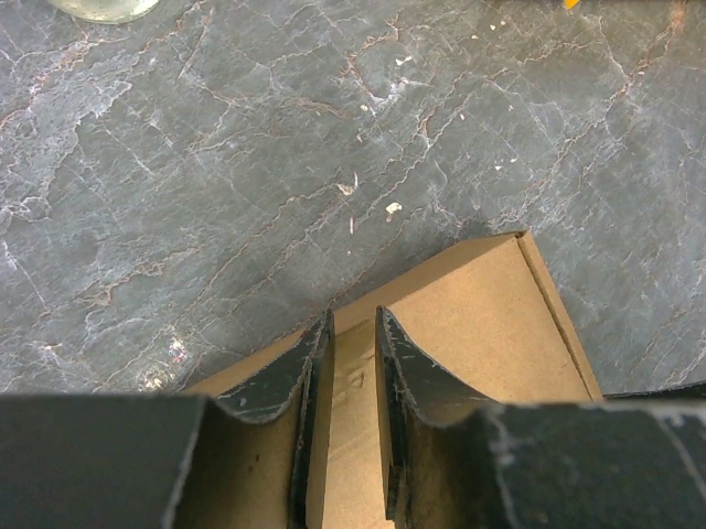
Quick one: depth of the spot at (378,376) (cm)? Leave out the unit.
13.6
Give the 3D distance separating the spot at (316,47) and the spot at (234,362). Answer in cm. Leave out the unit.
15.3
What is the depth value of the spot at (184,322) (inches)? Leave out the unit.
7.4
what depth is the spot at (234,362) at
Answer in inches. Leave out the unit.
7.6
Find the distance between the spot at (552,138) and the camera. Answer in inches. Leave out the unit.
9.5
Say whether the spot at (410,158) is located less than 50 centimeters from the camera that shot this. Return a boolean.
True
